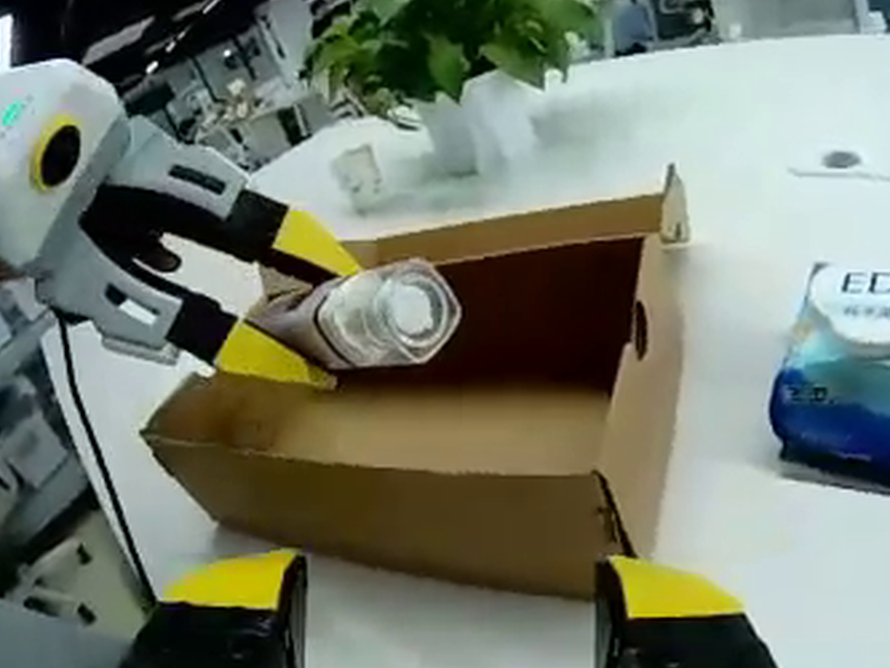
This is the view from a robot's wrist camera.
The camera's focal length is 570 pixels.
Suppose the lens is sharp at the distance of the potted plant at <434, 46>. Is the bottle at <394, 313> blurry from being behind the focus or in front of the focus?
In front of the focus
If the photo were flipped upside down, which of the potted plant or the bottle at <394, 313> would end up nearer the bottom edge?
The potted plant
